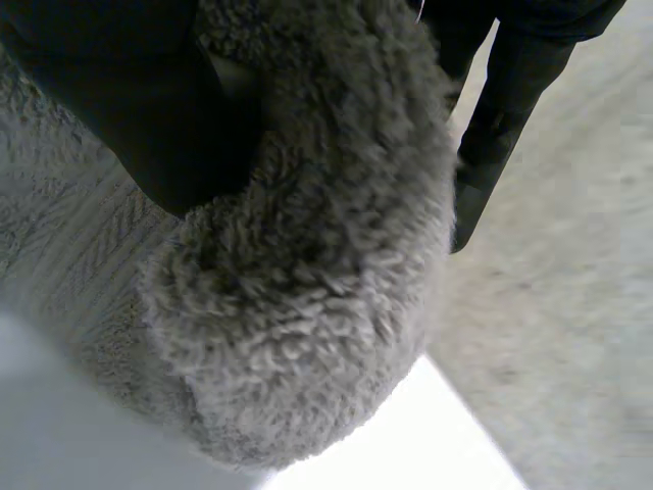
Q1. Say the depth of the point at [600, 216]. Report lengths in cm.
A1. Approximately 52.4 cm.

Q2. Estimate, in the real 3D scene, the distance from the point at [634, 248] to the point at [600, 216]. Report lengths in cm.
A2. Approximately 5.4 cm.

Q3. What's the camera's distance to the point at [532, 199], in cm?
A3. Approximately 56.0 cm.

